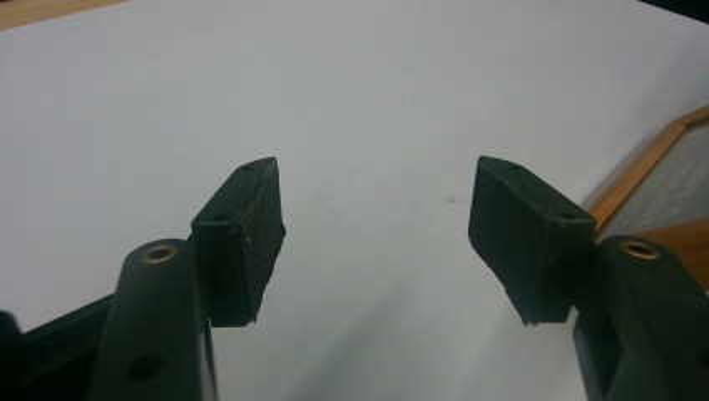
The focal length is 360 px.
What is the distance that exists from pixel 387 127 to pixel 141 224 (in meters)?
0.15

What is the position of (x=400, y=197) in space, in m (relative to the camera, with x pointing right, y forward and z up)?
(0.025, 0.196, 0.002)

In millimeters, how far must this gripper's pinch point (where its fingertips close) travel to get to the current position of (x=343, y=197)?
85

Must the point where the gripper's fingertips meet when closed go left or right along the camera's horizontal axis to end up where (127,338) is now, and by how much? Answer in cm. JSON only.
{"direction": "left", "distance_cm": 3.9}

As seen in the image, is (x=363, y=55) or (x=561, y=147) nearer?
(x=561, y=147)

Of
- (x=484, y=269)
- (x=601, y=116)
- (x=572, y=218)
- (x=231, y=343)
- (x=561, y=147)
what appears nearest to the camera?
(x=572, y=218)

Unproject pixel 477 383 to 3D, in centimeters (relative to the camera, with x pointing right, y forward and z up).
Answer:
(4.7, 13.8, -7.0)

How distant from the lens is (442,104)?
0.26 m

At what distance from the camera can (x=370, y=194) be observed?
0.20 m

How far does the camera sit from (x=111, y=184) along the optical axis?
0.18m

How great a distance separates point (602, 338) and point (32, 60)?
33.6cm

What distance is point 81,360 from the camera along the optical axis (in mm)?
64

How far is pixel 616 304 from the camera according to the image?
6.1 centimetres

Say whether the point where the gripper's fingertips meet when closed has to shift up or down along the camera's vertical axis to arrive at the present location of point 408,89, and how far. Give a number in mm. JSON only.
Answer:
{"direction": "up", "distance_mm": 77}

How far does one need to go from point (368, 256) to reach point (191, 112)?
0.14 meters

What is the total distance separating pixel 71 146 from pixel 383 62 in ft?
0.70

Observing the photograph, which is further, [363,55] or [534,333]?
[363,55]

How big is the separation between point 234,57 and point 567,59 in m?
0.29

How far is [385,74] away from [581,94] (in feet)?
0.52

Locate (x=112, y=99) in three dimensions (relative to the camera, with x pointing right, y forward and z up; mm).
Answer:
(-151, 224, 63)

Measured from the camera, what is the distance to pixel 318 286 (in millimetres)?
158

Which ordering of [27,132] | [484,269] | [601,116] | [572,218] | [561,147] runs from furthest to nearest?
[601,116] → [561,147] → [27,132] → [484,269] → [572,218]

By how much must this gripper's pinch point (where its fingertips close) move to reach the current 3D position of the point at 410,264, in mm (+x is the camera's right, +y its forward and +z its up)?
(21, 62, -34)

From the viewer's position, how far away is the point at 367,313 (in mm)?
152

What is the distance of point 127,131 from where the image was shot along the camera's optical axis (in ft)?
0.68

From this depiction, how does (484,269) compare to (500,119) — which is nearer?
(484,269)

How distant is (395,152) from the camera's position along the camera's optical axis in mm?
219
